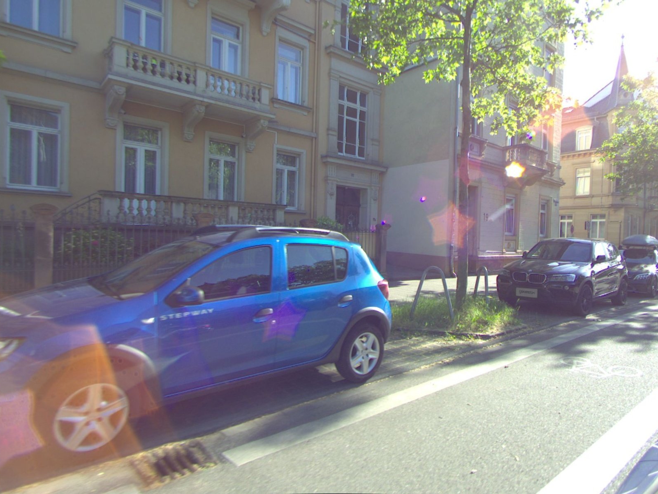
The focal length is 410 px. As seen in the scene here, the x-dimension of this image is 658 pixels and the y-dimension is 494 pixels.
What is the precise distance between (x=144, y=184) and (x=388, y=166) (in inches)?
390

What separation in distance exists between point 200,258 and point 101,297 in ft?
2.47

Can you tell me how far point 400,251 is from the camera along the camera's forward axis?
17341 mm

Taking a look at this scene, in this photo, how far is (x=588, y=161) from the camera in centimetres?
3138

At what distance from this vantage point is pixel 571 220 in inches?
1300

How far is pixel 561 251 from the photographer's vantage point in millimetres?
11371

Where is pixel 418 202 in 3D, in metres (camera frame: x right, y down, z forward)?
(3.66, -1.72, 16.49)

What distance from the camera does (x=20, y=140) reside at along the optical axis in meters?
10.9

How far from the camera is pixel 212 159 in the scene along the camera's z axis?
14.2 metres

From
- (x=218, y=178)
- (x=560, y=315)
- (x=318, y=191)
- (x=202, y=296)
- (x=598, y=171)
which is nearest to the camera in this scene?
(x=202, y=296)

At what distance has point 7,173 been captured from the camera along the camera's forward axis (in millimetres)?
10263

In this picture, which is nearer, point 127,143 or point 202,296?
point 202,296

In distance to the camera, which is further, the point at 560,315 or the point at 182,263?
the point at 560,315

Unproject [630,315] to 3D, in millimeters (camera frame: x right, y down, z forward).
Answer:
(6417, 1401, 8562)

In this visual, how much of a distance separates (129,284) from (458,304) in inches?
225

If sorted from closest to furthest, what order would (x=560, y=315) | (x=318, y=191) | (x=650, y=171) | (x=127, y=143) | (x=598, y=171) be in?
(x=560, y=315) → (x=127, y=143) → (x=318, y=191) → (x=650, y=171) → (x=598, y=171)

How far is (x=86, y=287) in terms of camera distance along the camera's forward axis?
321cm

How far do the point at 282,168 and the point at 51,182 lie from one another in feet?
24.4

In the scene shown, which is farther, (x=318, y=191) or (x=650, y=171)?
(x=650, y=171)

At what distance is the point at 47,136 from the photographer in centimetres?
1125

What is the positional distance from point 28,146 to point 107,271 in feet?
31.6

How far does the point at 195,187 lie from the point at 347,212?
336 inches

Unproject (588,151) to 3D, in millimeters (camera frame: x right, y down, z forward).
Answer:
(20208, -7174, 31310)
